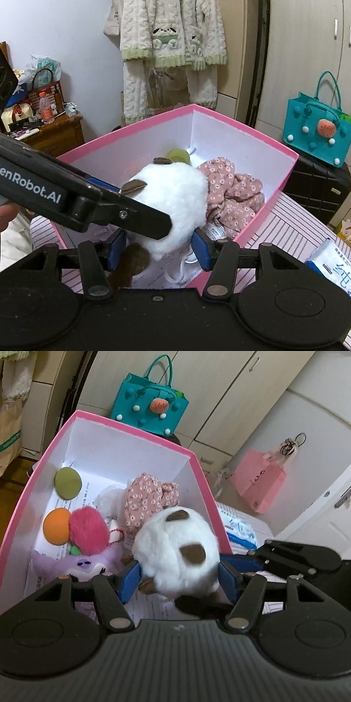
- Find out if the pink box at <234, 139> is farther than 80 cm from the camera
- No.
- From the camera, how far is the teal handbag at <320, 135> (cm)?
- 63.0 cm.
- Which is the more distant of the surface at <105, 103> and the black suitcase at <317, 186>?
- The surface at <105, 103>.
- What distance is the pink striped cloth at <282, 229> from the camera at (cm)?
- 28.2 cm.
